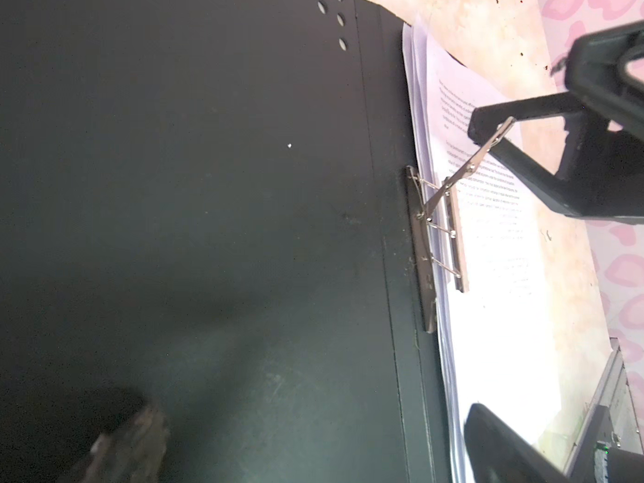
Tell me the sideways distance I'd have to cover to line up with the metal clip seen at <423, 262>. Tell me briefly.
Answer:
Approximately 72 mm to the right.
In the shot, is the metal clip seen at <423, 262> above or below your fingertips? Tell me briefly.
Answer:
In the shot, the metal clip seen at <423, 262> is above the fingertips.
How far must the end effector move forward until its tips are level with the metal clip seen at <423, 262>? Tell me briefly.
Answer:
The metal clip seen at <423, 262>: 108 mm.
